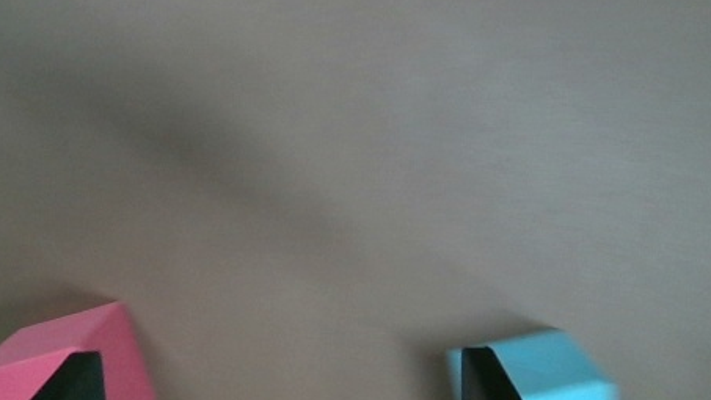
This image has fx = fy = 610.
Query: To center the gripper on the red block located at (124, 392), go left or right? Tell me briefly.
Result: Confirmed: left.
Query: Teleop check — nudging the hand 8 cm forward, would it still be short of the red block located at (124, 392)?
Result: yes
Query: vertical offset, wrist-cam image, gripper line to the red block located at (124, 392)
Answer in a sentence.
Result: The red block located at (124, 392) is 9 cm down.
